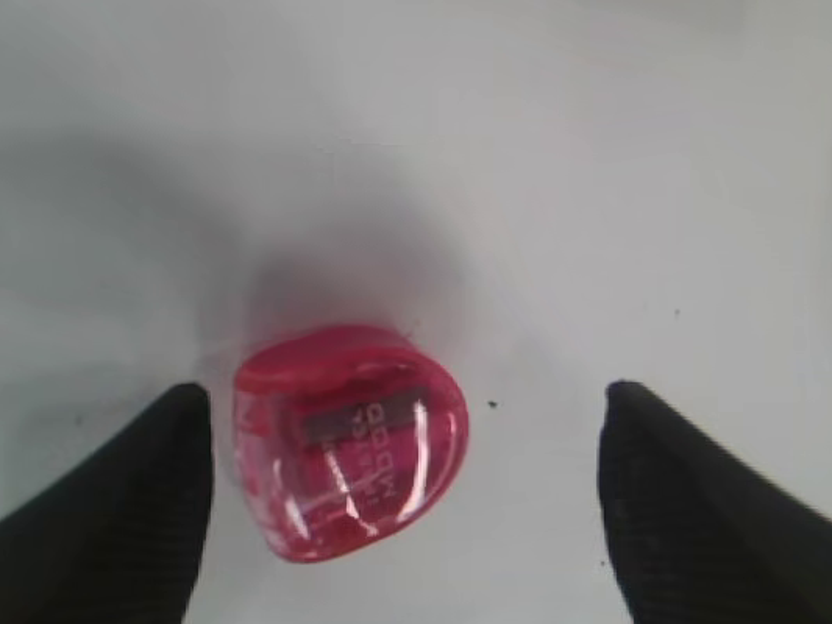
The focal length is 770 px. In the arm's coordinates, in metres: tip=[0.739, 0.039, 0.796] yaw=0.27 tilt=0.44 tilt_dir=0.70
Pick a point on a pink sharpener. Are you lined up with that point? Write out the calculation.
Pink sharpener: pixel (350, 440)
Spot straight below the gripper: (378, 407)
Error right in the picture: about -0.005 m
Error up in the picture: about -0.006 m
Picture right, in the arm's axes = (cos(yaw), sin(yaw)) = (cos(0.27), sin(0.27)) = (0.964, 0.267)
Picture up, in the arm's axes = (-sin(yaw), cos(yaw)) = (-0.267, 0.964)
Move = error right * picture right + error up * picture up = -0.005 * (0.964, 0.267) + (-0.006) * (-0.267, 0.964) = (-0.003, -0.007) m
New position = tip + move = (0.739, 0.039) + (-0.003, -0.007) = (0.736, 0.032) m
Distance to move = sqrt((-0.003)^2 + (-0.007)^2) = 0.008 m
Lined up (within 0.02 m)? 0.008 < 0.02, so yes
